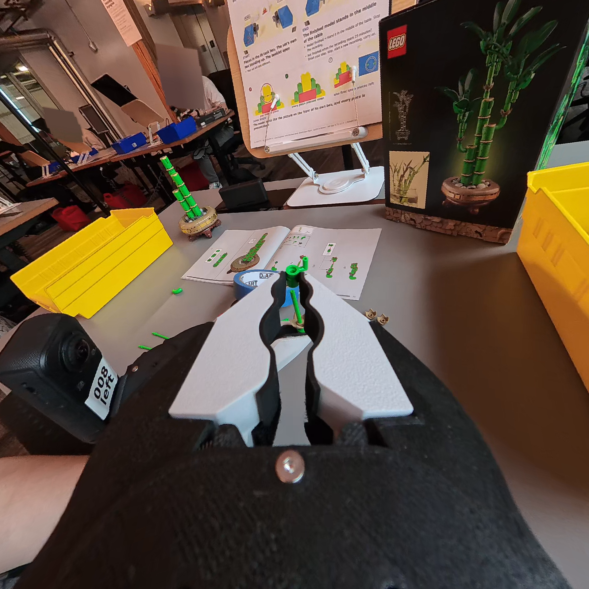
the partly built bamboo model at (191, 207) vs the surface at (419, 50) farther: partly built bamboo model at (191, 207)
the surface at (72, 198) minus the surface at (216, 268) depth (m): 3.567
range to the surface at (350, 65) (m): 0.401
the surface at (107, 174) distance from viewpoint (m): 2.932
nearest pick (the surface at (481, 366), the surface at (36, 7)): surface at (481, 366)
